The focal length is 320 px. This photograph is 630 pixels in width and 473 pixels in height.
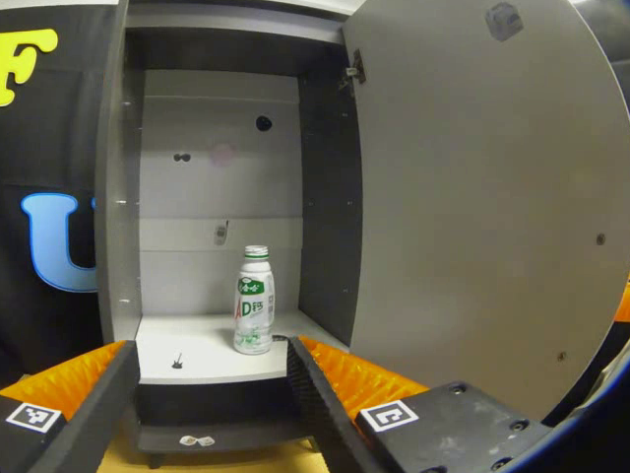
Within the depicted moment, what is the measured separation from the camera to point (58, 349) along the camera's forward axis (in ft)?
1.977

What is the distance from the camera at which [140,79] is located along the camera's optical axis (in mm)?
460

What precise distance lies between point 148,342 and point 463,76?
626 mm

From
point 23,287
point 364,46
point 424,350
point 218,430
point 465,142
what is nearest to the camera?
point 465,142

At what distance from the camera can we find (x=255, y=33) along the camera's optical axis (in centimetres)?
38.2

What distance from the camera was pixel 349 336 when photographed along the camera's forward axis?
0.503m

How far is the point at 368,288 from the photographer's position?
45.3cm

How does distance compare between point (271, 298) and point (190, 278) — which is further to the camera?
point (190, 278)

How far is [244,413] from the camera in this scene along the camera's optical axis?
555 mm

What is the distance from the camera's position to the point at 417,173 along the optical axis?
0.350 m

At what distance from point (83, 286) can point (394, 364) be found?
28.64 inches

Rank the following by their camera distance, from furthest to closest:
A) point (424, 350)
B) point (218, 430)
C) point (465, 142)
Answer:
point (218, 430), point (424, 350), point (465, 142)

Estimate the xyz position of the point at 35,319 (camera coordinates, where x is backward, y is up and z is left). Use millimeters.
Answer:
(-565, -295, 697)

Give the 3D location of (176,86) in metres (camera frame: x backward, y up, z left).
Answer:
(-0.557, 0.370, 0.282)

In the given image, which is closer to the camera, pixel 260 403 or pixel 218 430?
pixel 218 430

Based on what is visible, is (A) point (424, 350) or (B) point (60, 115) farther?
(B) point (60, 115)

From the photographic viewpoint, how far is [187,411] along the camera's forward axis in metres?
0.524

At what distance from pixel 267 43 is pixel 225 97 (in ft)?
0.713

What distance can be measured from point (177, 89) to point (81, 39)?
1.490 ft

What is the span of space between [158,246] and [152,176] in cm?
16.7

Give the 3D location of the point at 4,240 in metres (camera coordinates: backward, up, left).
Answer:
(-0.503, -0.048, 0.759)

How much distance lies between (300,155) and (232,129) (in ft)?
0.554

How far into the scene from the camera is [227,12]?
0.348 m
